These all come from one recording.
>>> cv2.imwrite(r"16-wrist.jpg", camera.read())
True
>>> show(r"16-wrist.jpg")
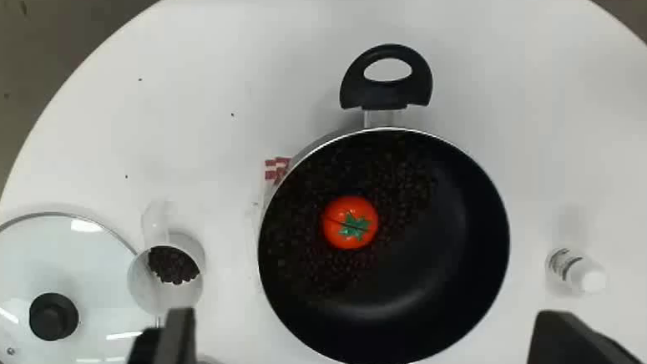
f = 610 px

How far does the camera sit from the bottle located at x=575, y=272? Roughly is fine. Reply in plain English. The depth of the bottle located at x=575, y=272 is 63 cm.
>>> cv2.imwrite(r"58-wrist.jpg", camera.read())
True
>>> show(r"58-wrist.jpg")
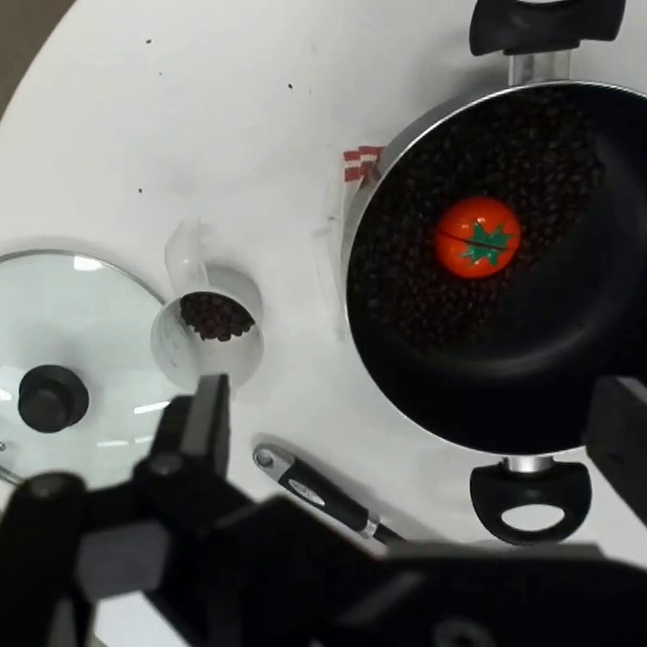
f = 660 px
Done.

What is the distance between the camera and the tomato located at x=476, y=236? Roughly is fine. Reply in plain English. Measured from the camera, the tomato located at x=476, y=236 is 49 cm away.
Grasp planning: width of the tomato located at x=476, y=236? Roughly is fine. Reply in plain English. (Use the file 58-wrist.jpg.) The physical width of the tomato located at x=476, y=236 comes out to 6 cm.
